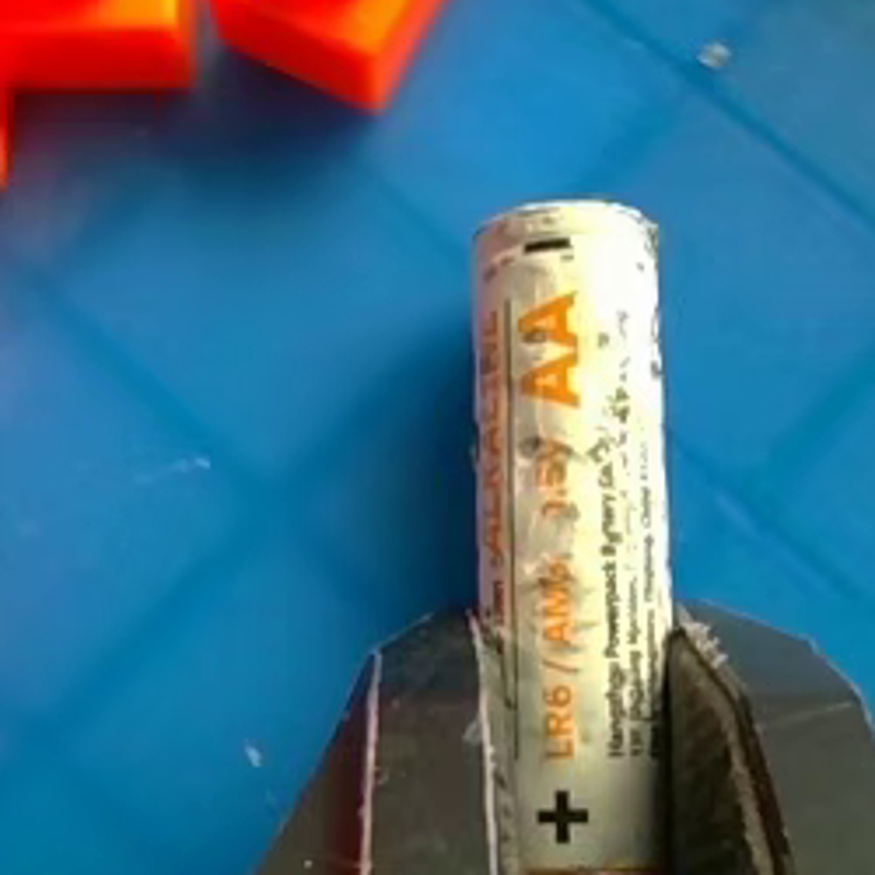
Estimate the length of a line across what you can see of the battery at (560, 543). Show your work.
Real size ≈ 1.2 cm
Edges: (481, 547), (667, 539)
Size in pixels = sqrt((667 - 481)^2 + (547 - 539)^2) = 186 px
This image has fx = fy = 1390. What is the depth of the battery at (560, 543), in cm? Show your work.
Distance from the camera = focal length * real size / size in pixels = 1390 * 1.2 / 186 = 9.0 cm
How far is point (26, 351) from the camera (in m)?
0.115
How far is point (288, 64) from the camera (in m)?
0.120
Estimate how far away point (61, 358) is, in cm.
11.5
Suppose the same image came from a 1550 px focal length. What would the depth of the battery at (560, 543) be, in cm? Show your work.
Distance from the camera = focal length * real size / size in pixels = 1550 * 1.2 / 186 = 10.0 cm
